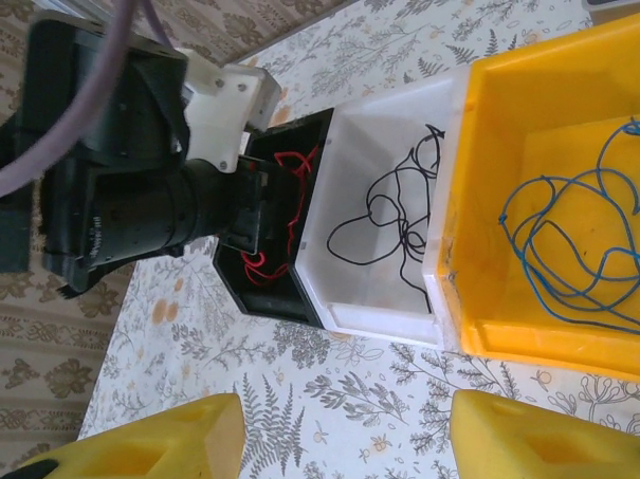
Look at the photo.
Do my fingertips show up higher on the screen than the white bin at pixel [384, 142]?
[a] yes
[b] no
b
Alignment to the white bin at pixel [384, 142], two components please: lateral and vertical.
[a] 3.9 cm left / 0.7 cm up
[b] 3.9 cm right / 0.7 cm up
b
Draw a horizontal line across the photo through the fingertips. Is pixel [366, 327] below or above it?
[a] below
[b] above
b
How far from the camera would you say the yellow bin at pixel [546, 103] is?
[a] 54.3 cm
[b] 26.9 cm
b
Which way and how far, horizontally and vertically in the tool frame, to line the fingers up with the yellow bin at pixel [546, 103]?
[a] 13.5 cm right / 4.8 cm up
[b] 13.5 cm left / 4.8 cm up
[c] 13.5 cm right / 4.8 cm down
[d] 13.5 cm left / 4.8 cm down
a
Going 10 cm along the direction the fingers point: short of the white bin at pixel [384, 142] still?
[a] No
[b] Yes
b
